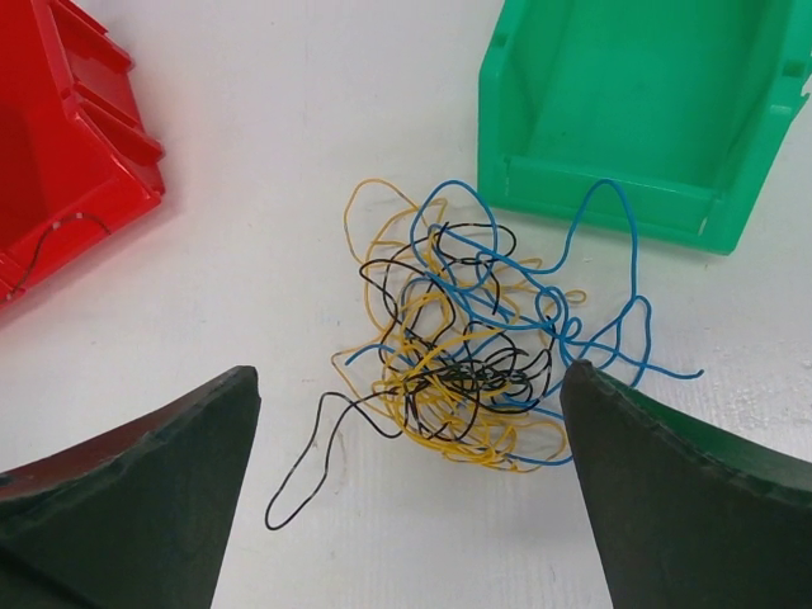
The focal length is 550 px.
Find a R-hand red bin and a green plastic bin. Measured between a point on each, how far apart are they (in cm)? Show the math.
R-hand red bin: at (12, 127), depth ≈ 41.7 cm
Green plastic bin: at (643, 89), depth ≈ 29.2 cm
Difference in the image plane ≈ 43.4 cm
Depth difference = 41.7 - 29.2 = 12.5 cm
Straight-line distance = √(difference in the image plane² + depth difference²) = √(43.4² + 12.5²) = 45.2 cm
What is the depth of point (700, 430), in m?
0.095
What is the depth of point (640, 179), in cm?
24.3
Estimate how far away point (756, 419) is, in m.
0.248
